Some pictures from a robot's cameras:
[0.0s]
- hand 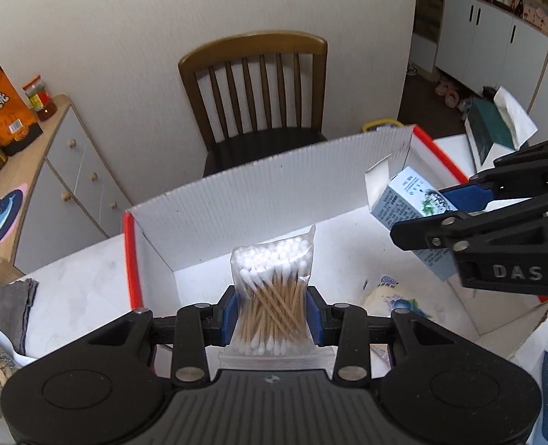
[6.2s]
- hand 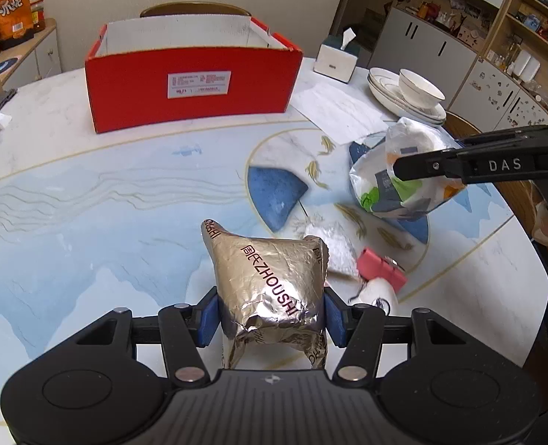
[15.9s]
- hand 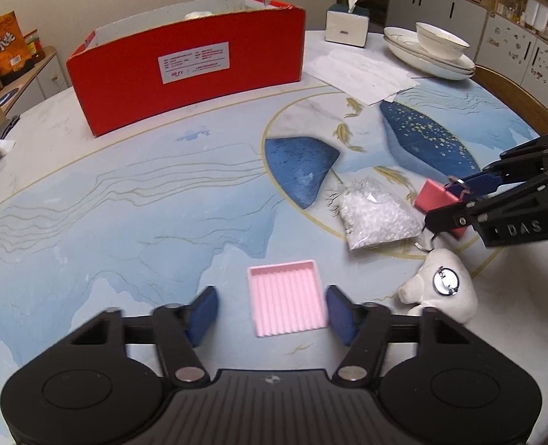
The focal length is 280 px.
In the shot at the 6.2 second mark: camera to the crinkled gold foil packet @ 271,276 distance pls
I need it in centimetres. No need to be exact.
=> 13
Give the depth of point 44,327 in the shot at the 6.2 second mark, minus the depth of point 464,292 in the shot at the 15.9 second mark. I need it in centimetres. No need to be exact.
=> 2
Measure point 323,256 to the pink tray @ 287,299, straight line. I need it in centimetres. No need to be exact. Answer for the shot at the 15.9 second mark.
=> 4
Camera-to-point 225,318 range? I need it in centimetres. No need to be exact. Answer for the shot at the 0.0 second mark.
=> 11
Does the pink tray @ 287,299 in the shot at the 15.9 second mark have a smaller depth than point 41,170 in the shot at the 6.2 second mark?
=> yes
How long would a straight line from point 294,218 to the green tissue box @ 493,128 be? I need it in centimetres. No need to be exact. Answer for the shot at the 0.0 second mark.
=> 33
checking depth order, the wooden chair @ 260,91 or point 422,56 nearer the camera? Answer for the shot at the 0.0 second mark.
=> wooden chair @ 260,91
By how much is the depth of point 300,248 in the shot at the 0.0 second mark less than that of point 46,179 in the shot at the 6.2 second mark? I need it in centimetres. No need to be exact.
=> 10
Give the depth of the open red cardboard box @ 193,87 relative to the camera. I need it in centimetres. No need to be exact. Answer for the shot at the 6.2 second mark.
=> 31
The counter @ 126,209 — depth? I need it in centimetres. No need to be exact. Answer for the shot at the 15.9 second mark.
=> 21
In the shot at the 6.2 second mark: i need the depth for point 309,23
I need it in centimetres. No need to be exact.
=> 110
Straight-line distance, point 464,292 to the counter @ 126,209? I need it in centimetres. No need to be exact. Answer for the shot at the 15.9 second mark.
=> 26
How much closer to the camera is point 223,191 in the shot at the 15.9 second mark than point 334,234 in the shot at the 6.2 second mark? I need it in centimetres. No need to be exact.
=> 6
